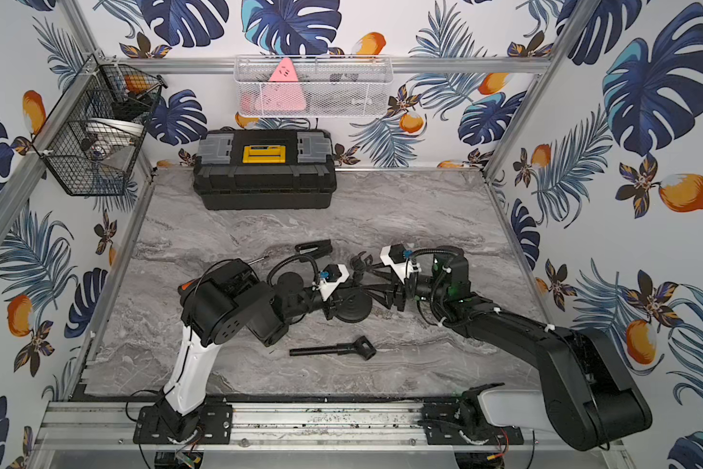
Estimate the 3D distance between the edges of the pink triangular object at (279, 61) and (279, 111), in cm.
12.2
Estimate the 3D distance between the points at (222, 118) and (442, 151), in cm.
74.4
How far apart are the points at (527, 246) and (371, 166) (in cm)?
54.0
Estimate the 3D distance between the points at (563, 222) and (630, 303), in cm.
24.9
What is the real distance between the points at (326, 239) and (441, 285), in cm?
40.5
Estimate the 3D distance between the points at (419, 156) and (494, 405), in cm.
81.0
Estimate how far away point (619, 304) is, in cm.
75.0
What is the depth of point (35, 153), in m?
0.70
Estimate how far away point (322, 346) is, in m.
0.87
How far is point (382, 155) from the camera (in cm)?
123.6
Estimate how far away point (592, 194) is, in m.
0.83
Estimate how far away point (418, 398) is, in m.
0.81
